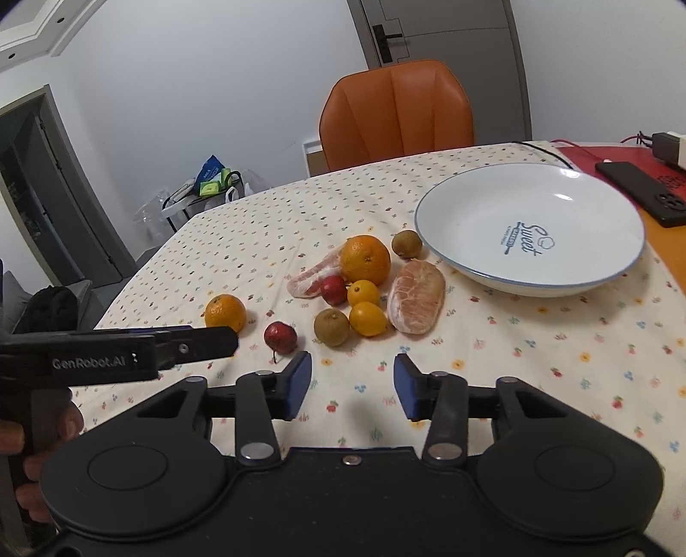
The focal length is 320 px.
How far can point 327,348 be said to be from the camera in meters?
0.235

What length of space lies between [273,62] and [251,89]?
225mm

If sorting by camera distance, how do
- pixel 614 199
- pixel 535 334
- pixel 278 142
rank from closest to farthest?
pixel 535 334 < pixel 614 199 < pixel 278 142

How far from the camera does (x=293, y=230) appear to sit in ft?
1.342

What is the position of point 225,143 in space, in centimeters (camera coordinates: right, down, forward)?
(-85.4, -94.3, 189.8)

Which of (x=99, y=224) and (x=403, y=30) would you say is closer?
(x=403, y=30)

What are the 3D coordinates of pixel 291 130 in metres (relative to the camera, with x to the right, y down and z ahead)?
(-0.379, -0.953, 1.813)

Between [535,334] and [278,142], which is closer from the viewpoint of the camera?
[535,334]

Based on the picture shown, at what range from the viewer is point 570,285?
0.159 metres

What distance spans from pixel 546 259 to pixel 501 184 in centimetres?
11.6

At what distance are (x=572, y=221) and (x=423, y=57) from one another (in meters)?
1.684

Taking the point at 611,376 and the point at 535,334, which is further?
the point at 535,334

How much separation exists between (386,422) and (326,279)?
0.133 m

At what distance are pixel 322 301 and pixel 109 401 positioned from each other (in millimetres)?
248

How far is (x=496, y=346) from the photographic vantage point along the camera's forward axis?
187 millimetres

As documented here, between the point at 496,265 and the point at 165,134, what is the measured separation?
8.034 ft

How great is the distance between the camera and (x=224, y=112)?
1759mm

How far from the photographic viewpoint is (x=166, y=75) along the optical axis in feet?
5.148

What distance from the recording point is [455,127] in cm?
80.9

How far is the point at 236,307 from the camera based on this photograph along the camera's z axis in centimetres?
27.1

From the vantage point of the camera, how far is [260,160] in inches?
77.17

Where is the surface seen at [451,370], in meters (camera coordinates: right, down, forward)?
(0.062, 0.055, 0.189)

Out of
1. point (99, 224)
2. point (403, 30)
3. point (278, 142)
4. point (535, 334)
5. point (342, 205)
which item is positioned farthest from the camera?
point (99, 224)
